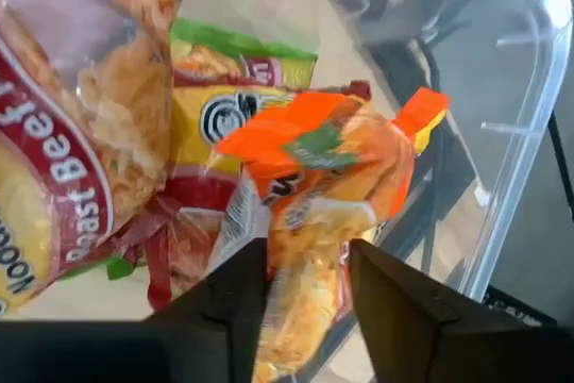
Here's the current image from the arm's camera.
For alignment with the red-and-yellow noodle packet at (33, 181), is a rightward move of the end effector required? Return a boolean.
false
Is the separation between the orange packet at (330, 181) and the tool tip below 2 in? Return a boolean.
true
